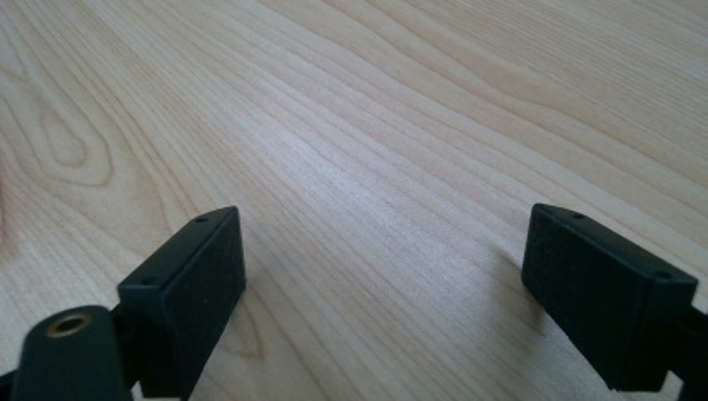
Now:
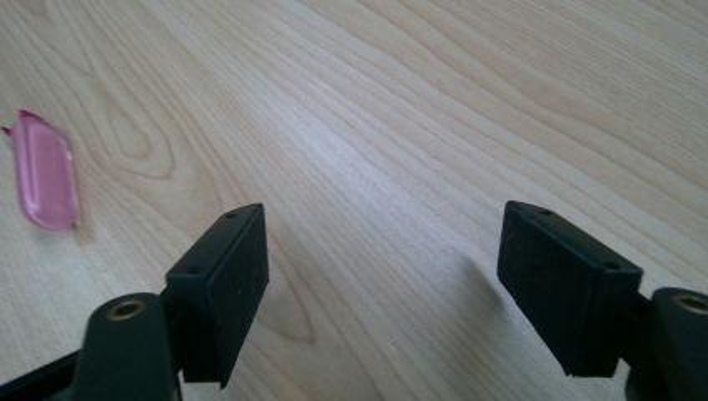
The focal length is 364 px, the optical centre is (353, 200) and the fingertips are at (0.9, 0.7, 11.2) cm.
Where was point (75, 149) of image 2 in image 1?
[2, 158]
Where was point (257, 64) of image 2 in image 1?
[207, 62]
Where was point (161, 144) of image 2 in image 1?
[99, 150]
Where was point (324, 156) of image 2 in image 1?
[277, 154]
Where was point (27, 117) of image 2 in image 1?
out of view
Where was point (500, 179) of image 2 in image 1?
[464, 171]
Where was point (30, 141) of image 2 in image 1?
out of view
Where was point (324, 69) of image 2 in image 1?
[278, 65]
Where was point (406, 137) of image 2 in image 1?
[364, 131]
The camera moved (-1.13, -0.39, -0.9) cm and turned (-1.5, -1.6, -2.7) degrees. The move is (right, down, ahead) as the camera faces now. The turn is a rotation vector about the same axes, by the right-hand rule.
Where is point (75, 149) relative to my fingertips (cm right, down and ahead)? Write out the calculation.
Match in image 1: (2, 158)
Lens distortion: small
Without the rotation = (2, 158) rotated by (1.5, 1.6, 2.7) degrees = (22, 134)
Shift in x = 22 - 75 = -53 px
Pixels from centre = 22 - 353 = -331 px
Depth = (focal length * move right - pixels from centre * move ahead) / shift = (364 * (-1.13) - (-331) * (-0.9)) / (-53) = (-411.32 - 297.9) / (-53) = -709.22 / (-53) = 13.4 cm
Right of the camera = (x - centre x) * depth / focal length = (75 - 353) * 13.4 / 364 = -10.2 cm
Down from the camera = (y - centre y) * depth / focal length = (149 - 200) * 13.4 / 364 = -1.9 cm
Offset = (right, down, depth) - fingertips = (-10.2, -1.9, 13.4) - (0.9, 0.7, 11.2) = (-11.1, -2.6, 2.2) cm
Would the fingertips close on that exact spot? no
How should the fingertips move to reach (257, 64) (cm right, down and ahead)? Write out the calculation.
Match in image 1: (207, 62)
Lens distortion: small
Without the rotation = (207, 62) rotated by (1.5, 1.6, 2.7) degrees = (224, 46)
Shift in x = 224 - 257 = -33 px
Pixels from centre = 224 - 353 = -129 px
Depth = (focal length * move right - pixels from centre * move ahead) / shift = (364 * (-1.13) - (-129) * (-0.9)) / (-33) = (-411.32 - 116.1) / (-33) = -527.42 / (-33) = 16.0 cm
Right of the camera = (x - centre x) * depth / focal length = (257 - 353) * 16.0 / 364 = -4.2 cm
Down from the camera = (y - centre y) * depth / focal length = (64 - 200) * 16.0 / 364 = -6.0 cm
Offset = (right, down, depth) - fingertips = (-4.2, -6.0, 16.0) - (0.9, 0.7, 11.2) = (-5.1, -6.7, 4.8) cm
Would the fingertips close on that exact spot? no
